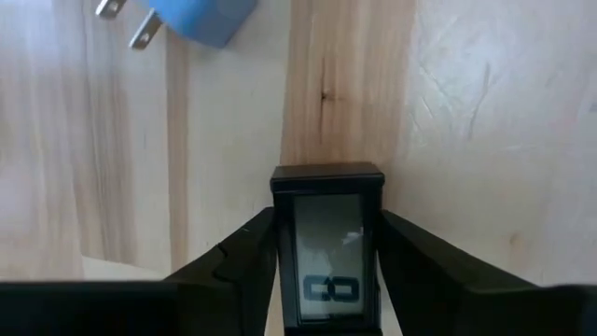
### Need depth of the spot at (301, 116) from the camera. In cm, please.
9.3 cm

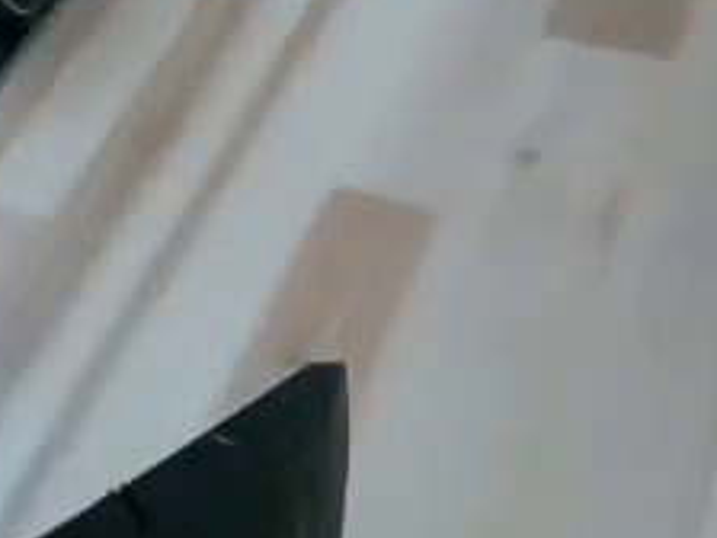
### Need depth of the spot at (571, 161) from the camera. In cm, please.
31.1 cm

